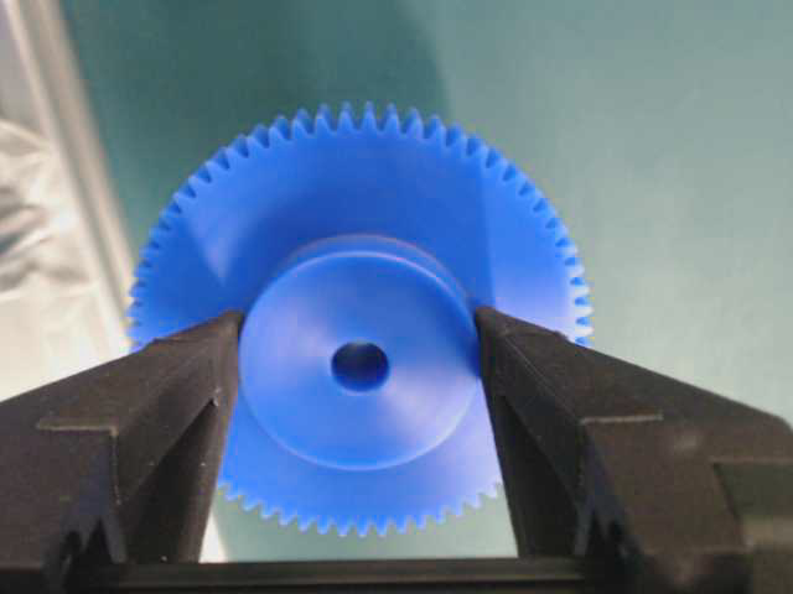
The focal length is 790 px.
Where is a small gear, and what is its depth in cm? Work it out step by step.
Location: (359, 234)
Endpoints: (240, 497), (463, 133)
Size in pixels = √((463 − 240)² + (497 − 133)²) = 427 px
Actual size ≈ 9.2 cm
Depth = focal length × actual size / size in pixels = 790 × 9.2 / 427 = 17.0 cm
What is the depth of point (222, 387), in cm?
15.2
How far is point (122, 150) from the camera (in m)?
0.235
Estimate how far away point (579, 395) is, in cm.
10.7
